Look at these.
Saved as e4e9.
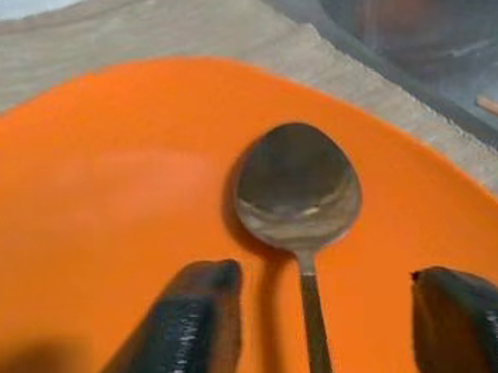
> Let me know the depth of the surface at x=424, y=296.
From where the picture was taken, the surface at x=424, y=296 is about 3.8 inches away.
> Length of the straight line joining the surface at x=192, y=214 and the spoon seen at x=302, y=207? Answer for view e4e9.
Taking depth into account, the surface at x=192, y=214 and the spoon seen at x=302, y=207 are 1.4 inches apart.
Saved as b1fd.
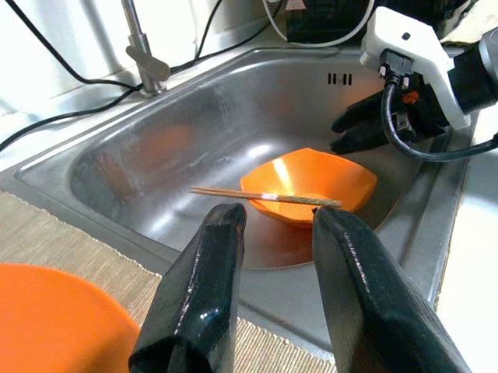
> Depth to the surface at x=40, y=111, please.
The depth at the surface at x=40, y=111 is 17.1 inches.
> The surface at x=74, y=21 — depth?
The surface at x=74, y=21 appears at a camera distance of 17.5 inches.
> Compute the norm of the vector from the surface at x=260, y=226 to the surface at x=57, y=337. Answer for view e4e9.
In the real scene, the surface at x=260, y=226 and the surface at x=57, y=337 are separated by 2.7 inches, point to point.
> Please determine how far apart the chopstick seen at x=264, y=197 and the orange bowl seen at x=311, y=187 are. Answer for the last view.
The distance separating the chopstick seen at x=264, y=197 and the orange bowl seen at x=311, y=187 is roughly 3.8 inches.
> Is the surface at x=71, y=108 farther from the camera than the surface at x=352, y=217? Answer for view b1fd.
yep
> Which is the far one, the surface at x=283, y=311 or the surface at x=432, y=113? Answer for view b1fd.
Of the pair the surface at x=283, y=311 and the surface at x=432, y=113, the one farther out is the surface at x=432, y=113.
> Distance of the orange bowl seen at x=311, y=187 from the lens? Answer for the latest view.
The distance from the camera to the orange bowl seen at x=311, y=187 is 20.7 inches.
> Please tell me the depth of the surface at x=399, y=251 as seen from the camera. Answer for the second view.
The surface at x=399, y=251 lies at roughly 7.5 inches from the camera.
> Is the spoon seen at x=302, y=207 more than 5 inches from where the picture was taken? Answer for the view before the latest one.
yep
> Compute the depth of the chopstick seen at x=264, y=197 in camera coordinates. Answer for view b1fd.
The camera is separated from the chopstick seen at x=264, y=197 by 18.8 inches.
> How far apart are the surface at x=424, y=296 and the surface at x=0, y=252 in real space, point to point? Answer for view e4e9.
Measured point to point, the surface at x=424, y=296 and the surface at x=0, y=252 are 5.2 inches apart.
